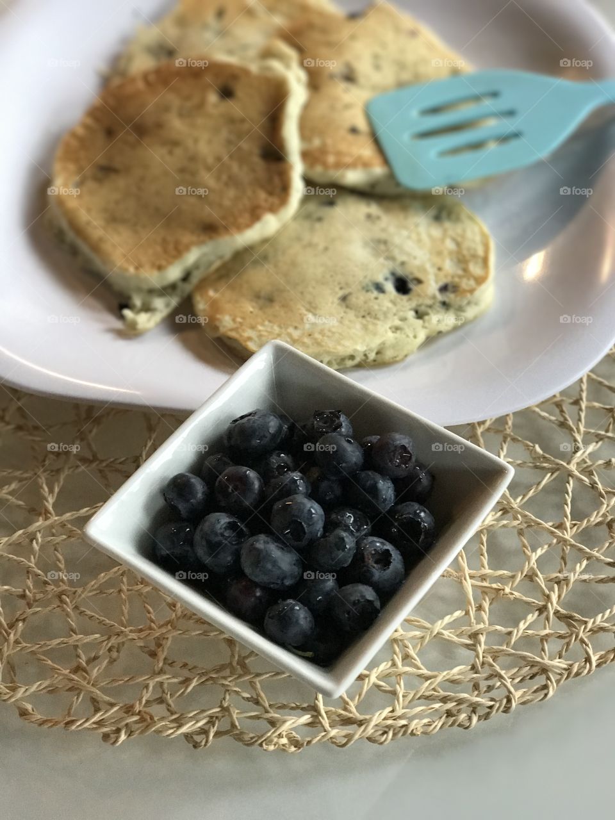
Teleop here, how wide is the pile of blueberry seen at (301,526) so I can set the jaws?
Roughly 67 mm.
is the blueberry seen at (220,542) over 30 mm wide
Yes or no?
no
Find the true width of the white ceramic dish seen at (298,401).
Around 87 mm, I'd say.
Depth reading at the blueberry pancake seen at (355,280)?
Approximately 364 mm.
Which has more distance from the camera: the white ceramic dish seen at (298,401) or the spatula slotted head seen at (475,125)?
The spatula slotted head is more distant.
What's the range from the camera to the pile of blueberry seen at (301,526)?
It's 265 mm away.
